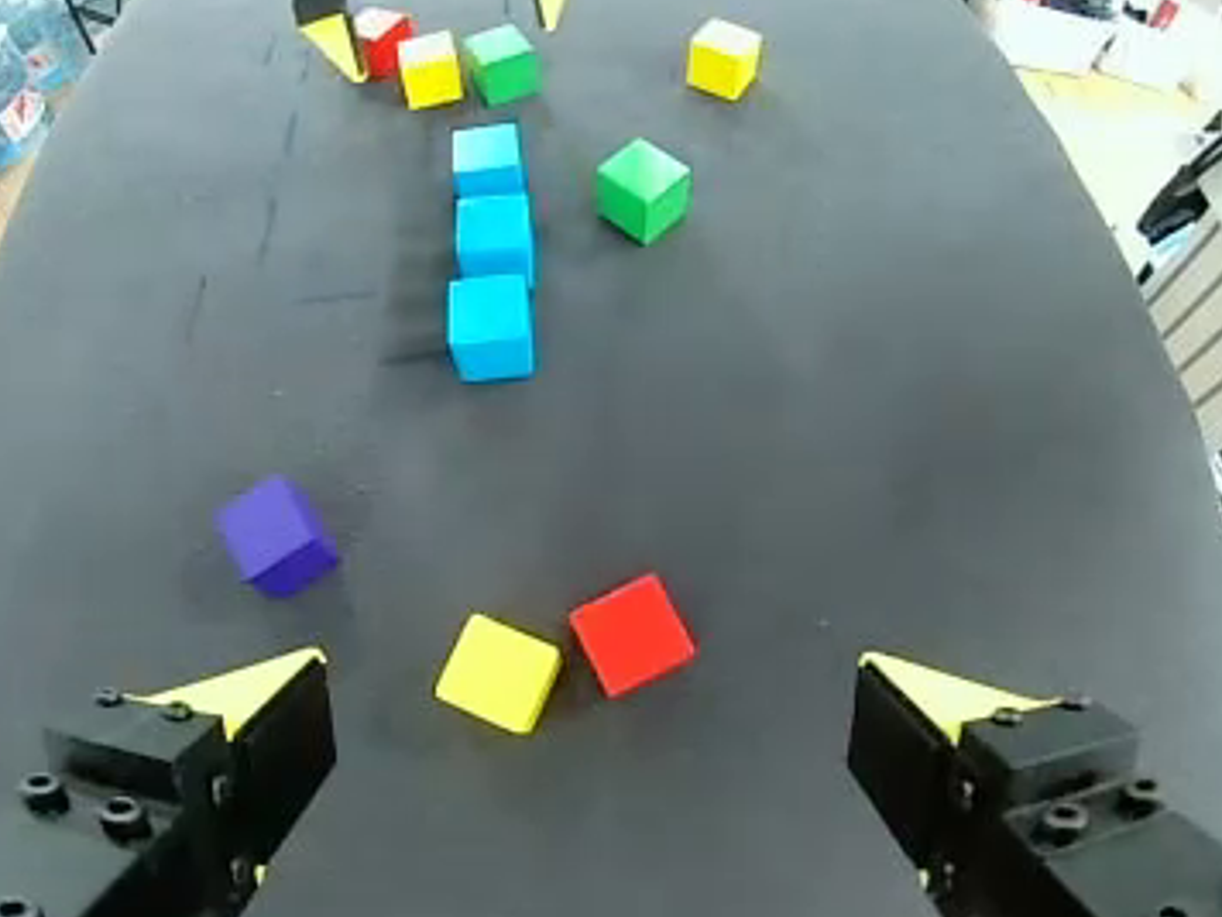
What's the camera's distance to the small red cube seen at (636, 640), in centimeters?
21.7 centimeters
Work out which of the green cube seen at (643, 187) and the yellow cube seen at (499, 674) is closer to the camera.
the yellow cube
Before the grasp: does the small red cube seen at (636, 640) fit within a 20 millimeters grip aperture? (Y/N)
N
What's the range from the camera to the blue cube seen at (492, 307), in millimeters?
275 millimeters
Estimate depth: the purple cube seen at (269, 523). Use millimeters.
236 millimeters
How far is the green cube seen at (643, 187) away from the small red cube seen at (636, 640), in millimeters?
187 millimeters
